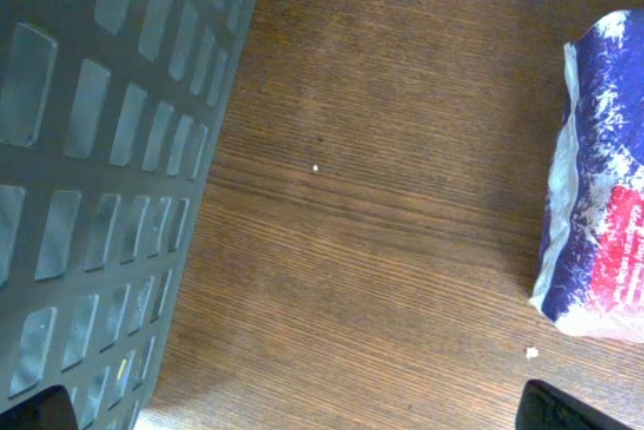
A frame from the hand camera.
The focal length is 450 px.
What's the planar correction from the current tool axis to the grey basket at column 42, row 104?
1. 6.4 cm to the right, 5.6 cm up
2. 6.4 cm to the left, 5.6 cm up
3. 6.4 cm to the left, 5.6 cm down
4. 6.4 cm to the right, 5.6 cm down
2. 6.4 cm to the left, 5.6 cm up
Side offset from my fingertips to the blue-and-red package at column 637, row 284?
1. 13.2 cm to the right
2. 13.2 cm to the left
1. 13.2 cm to the right
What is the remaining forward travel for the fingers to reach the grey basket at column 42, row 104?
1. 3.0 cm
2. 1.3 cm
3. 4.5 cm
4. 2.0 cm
3. 4.5 cm
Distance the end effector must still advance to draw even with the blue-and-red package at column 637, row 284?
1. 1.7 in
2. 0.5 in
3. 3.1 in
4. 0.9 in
3. 3.1 in
